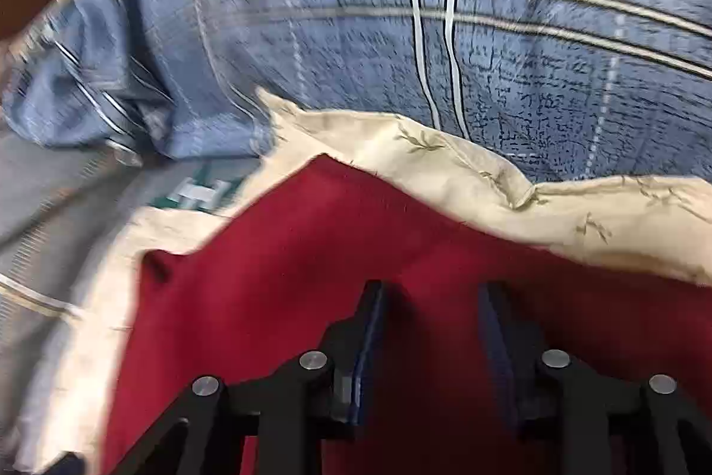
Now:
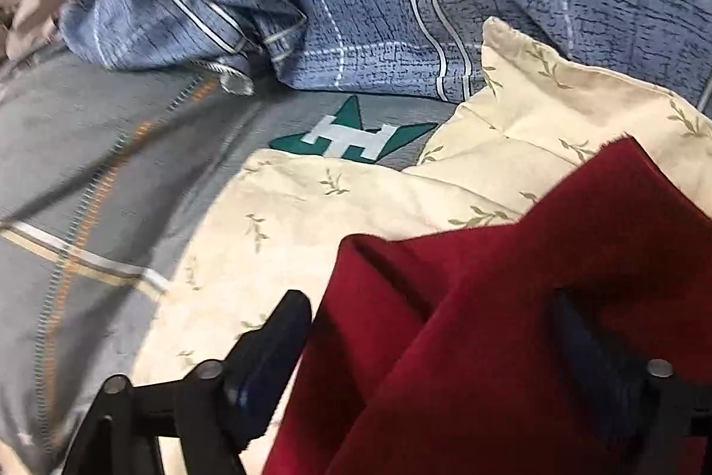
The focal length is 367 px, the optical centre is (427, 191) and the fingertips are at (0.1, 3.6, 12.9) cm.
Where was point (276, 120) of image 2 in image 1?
[157, 184]
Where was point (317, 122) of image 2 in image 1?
[179, 183]
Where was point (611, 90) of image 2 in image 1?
[348, 126]
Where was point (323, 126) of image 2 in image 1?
[182, 186]
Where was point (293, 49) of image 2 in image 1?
[166, 126]
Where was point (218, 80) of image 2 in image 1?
[113, 154]
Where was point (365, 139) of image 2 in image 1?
[207, 194]
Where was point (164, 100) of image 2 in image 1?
[76, 170]
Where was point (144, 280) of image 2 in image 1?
[66, 312]
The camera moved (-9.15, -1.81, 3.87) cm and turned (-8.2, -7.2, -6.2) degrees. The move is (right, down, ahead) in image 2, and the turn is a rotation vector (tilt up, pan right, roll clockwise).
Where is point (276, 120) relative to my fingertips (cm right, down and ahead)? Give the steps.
In image 1: (157, 184)
Lens distortion: too large to triangulate
Depth by eye: about 21.2 cm
Right of the camera: about -9.4 cm
Down from the camera: about -4.5 cm
From the fingertips = (right, down, depth) - fingertips = (-9.4, -4.5, 21.2) - (0.1, 3.6, 12.9) = (-9.5, -8.1, 8.3) cm
If I closed now, would that point be between the fingertips? no
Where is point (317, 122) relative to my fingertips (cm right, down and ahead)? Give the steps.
In image 1: (179, 183)
Lens distortion: too large to triangulate
Depth by eye: about 20.1 cm
Right of the camera: about -6.3 cm
Down from the camera: about -4.0 cm
From the fingertips = (right, down, depth) - fingertips = (-6.3, -4.0, 20.1) - (0.1, 3.6, 12.9) = (-6.4, -7.6, 7.2) cm
If I closed now, would that point be between the fingertips? no
